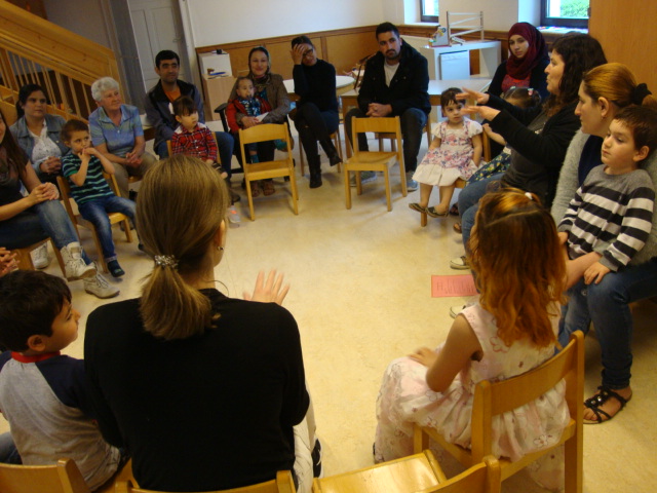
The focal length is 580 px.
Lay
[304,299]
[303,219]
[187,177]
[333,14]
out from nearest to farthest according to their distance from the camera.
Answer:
[187,177]
[304,299]
[303,219]
[333,14]

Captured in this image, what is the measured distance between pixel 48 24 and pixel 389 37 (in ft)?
10.6

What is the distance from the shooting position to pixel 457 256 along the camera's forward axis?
10.6ft

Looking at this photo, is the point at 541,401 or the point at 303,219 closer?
the point at 541,401

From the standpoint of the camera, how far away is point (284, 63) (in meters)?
8.76

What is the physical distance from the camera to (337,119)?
4.68 metres

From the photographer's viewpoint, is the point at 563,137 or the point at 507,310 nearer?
the point at 507,310

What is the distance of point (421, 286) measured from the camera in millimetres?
2945

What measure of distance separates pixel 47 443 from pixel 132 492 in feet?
1.63

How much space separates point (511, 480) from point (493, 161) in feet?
6.22

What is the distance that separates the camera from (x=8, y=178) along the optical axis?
296 cm

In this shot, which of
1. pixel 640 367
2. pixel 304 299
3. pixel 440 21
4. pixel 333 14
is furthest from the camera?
pixel 333 14

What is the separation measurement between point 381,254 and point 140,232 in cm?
233

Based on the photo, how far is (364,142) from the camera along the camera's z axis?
185 inches

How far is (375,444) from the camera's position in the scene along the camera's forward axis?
6.07 ft

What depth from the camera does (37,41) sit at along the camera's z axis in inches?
210

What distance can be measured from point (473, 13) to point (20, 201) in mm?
5005

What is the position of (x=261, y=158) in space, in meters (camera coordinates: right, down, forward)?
(-0.54, -0.70, 4.65)

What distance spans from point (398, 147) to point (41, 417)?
10.1 feet

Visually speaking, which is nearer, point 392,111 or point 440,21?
point 392,111

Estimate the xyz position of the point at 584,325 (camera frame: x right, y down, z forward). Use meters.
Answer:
(0.94, 0.29, 2.13)

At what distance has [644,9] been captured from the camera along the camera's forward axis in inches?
93.3

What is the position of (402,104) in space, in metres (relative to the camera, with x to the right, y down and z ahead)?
(0.56, -1.06, 4.34)
